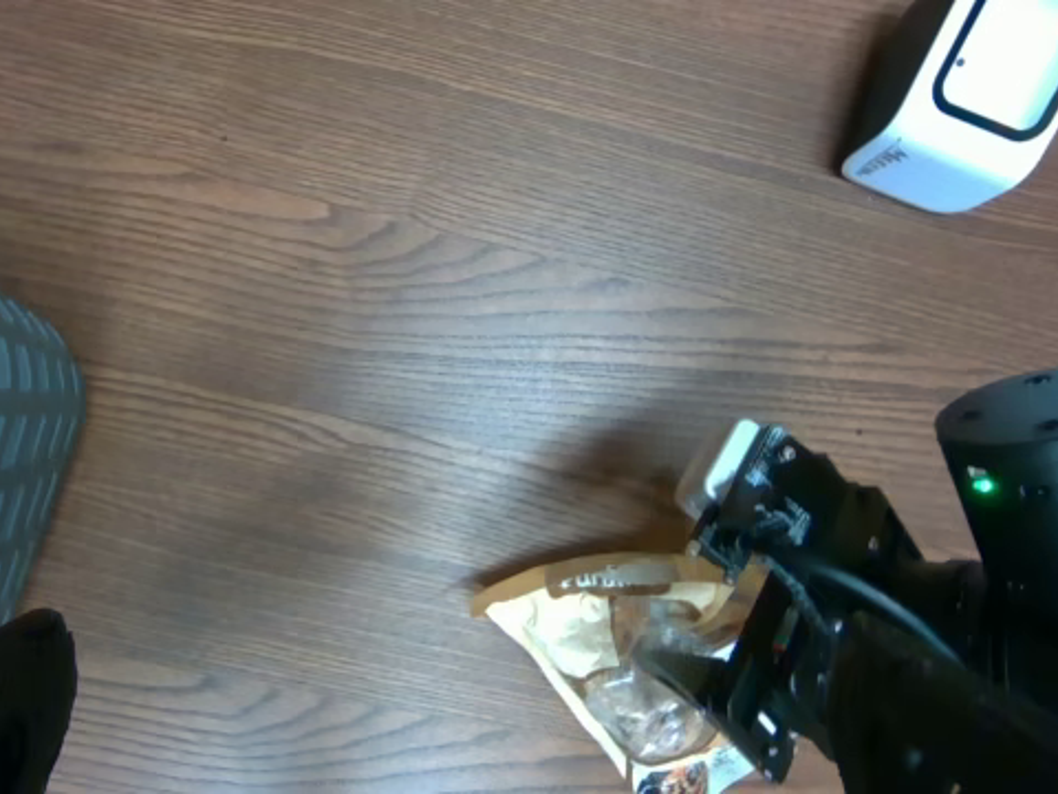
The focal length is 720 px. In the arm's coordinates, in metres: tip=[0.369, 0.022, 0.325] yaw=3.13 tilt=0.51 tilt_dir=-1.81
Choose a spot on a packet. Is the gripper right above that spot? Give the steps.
Packet: pixel (578, 607)
Going straight down, the gripper lands at: (372, 477)
Gap right in the image ≈ 0.117 m
Gap up in the image ≈ -0.073 m
Image right, in the arm's axes = (cos(yaw), sin(yaw)) = (cos(3.13), sin(3.13)) = (-1.000, 0.012)
Image up, in the arm's axes = (-sin(yaw), cos(yaw)) = (-0.012, -1.000)
Move = gap right · image right + gap up · image up = 0.117 · (-1.000, 0.012) + (-0.073) · (-0.012, -1.000) = (-0.116, 0.074) m
Target = tip + move = (0.369, 0.022) + (-0.116, 0.074) = (0.253, 0.096) m
Length of the move = √((-0.116)² + 0.074²) = 0.138 m
Lined up (within 0.02 m)? 0.138 ≥ 0.02, so no
